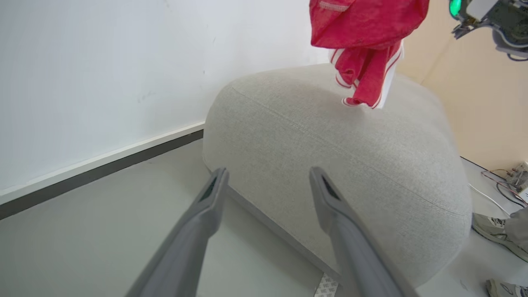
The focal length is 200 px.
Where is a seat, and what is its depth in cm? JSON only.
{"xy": [329, 164], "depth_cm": 33.8}
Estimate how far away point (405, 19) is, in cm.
23.5
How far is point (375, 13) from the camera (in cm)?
24.3
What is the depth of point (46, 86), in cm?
35.2
